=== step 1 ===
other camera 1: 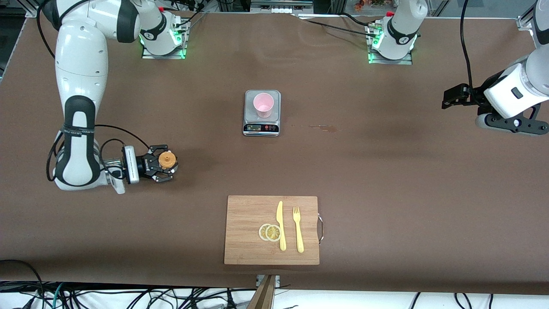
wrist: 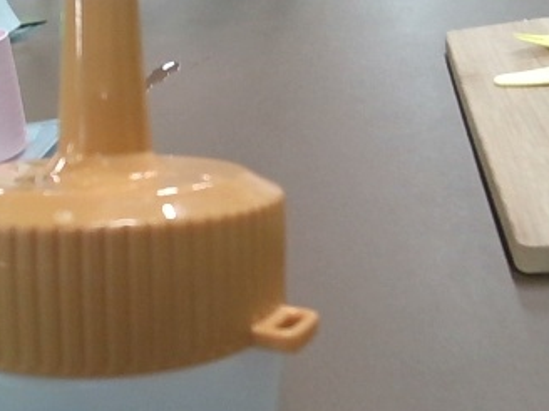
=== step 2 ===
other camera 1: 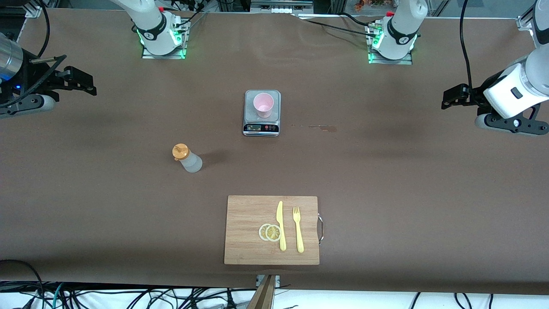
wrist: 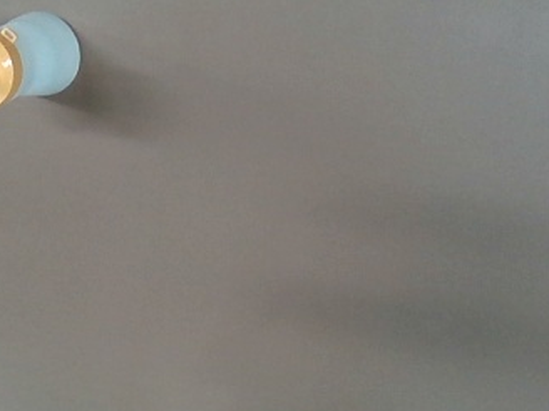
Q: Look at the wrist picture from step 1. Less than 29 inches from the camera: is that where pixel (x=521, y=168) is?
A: yes
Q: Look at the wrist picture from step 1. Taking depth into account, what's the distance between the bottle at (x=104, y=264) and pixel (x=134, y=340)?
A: It comes to 0.4 inches.
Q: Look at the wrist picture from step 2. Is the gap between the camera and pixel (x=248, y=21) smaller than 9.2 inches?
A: no
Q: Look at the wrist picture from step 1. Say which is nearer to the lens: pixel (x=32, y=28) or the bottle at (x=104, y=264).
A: The bottle at (x=104, y=264) is in front.
